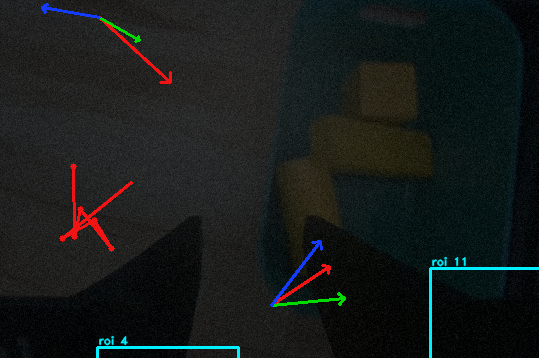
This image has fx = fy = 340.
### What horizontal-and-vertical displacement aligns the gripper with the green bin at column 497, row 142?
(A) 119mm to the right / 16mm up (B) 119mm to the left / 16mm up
(A) 119mm to the right / 16mm up

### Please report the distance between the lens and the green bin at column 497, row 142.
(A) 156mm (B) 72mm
(A) 156mm

